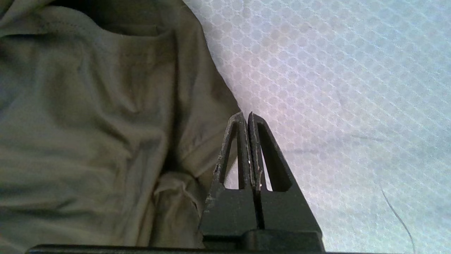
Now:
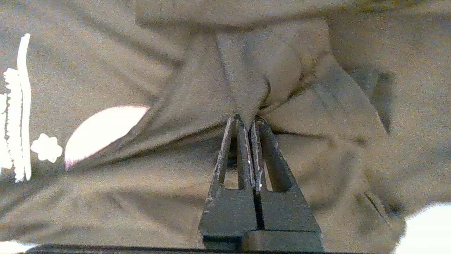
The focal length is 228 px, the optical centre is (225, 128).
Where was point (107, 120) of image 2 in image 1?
out of view
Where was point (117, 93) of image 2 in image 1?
out of view
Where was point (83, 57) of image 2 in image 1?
out of view
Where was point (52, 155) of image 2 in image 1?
out of view
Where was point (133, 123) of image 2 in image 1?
out of view
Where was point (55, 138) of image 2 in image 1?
out of view
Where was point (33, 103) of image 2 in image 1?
out of view
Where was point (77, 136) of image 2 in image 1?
out of view
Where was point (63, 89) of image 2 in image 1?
out of view
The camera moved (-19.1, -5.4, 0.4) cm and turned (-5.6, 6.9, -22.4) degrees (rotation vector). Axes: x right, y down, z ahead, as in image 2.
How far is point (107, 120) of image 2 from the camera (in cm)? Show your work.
Match in image 1: out of view, so can't triangulate
Estimated depth ≈ 14.9 cm
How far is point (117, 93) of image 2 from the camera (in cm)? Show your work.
Match in image 1: out of view, so can't triangulate
Estimated depth ≈ 14.5 cm
